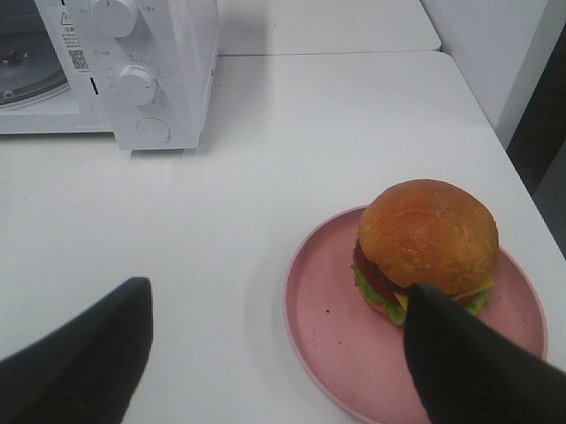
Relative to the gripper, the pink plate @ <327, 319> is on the right.
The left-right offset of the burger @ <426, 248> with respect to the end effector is 108 mm right.
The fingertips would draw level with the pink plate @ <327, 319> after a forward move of 211 mm.
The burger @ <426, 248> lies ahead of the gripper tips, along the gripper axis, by 186 mm.
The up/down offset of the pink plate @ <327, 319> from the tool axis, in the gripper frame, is 159 mm down.
